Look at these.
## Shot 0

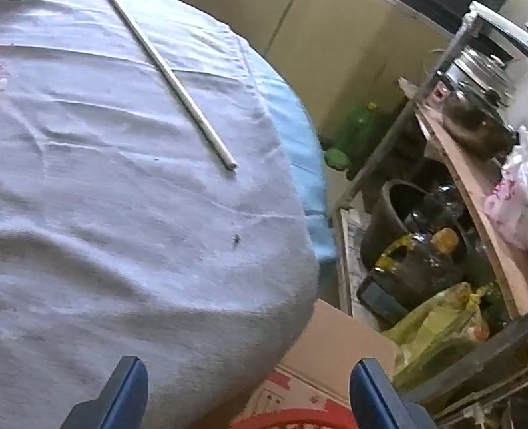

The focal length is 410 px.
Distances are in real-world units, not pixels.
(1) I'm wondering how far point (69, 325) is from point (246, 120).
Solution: roughly 0.302 meters
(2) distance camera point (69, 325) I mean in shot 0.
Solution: I'd say 0.213 meters.
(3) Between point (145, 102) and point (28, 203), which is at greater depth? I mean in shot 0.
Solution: Farther: point (145, 102)
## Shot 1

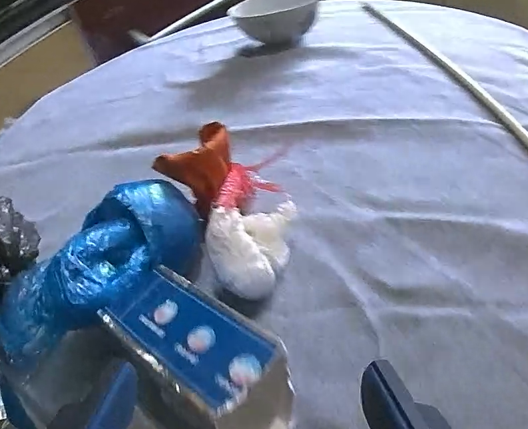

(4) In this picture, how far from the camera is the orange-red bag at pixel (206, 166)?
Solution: Estimated at 0.242 meters.
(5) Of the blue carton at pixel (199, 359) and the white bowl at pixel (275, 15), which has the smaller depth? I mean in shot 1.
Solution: It looks like the blue carton is nearer.
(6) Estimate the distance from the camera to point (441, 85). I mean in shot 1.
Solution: 0.349 meters.
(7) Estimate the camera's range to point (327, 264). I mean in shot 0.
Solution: Around 0.343 meters.
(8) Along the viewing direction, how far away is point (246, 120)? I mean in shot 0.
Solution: About 0.446 meters from the camera.
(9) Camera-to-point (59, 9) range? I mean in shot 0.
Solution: It's 0.495 meters away.
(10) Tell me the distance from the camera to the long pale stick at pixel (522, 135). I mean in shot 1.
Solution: Depth: 0.272 meters.
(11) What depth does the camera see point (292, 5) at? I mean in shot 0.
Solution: 1.351 meters, roughly.
